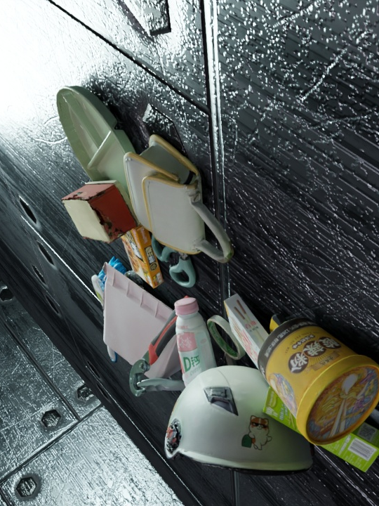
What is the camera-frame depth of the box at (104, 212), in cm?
109.1
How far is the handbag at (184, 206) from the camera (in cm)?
89.3
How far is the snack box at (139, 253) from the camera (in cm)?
118.9
